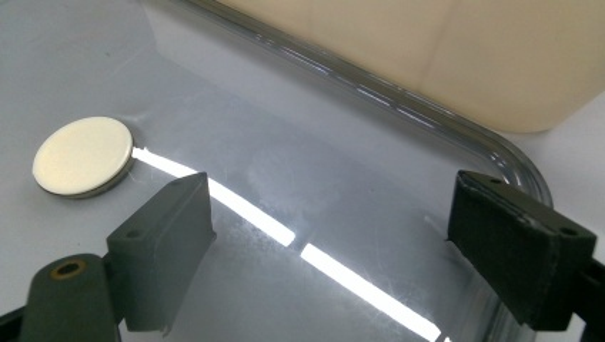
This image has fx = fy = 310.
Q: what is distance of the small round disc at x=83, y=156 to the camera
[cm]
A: 11.6cm, roughly.
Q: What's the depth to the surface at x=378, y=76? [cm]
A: I'd say 14.2cm.
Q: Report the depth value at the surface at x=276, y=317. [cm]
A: Somewhere near 9.3cm.
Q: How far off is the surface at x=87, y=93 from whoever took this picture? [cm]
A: About 14.0cm.
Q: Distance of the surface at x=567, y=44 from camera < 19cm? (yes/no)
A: Yes
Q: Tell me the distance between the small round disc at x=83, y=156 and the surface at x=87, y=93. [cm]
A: Close to 4.1cm.
